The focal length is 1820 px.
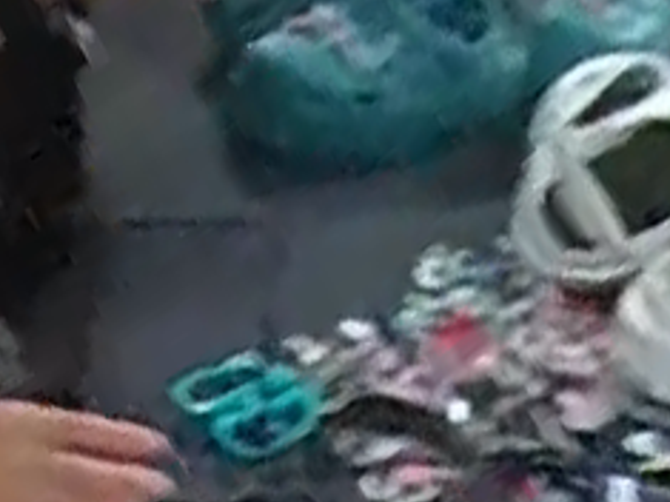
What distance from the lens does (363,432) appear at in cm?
111.7

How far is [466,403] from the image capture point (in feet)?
3.72

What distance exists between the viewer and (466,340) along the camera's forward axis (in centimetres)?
119.7

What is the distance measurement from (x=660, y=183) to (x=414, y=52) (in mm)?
302

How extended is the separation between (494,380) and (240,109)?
0.39m

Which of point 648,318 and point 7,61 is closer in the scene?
point 648,318

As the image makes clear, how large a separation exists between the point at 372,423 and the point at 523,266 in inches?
7.70

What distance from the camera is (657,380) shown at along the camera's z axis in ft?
3.79

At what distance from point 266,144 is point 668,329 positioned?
38.7 centimetres

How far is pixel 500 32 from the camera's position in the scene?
1496 millimetres

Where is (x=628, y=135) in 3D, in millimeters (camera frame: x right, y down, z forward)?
(194, -76, 1230)

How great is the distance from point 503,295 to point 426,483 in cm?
19.2

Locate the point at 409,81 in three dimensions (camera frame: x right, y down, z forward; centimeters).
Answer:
(5.8, -13.4, 145.3)

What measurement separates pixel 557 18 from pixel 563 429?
51.1cm

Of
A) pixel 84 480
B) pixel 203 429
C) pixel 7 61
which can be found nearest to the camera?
pixel 84 480

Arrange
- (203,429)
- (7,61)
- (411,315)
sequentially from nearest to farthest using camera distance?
1. (203,429)
2. (411,315)
3. (7,61)

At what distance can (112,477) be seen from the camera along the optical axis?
98.4cm

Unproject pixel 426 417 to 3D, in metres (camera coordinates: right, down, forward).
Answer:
(0.056, 0.103, 1.129)

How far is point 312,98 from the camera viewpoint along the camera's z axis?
1.43 metres

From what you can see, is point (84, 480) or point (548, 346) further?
point (548, 346)

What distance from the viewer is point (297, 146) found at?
1433 millimetres

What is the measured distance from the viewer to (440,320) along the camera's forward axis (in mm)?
1216

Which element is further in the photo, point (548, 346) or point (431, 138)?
point (431, 138)
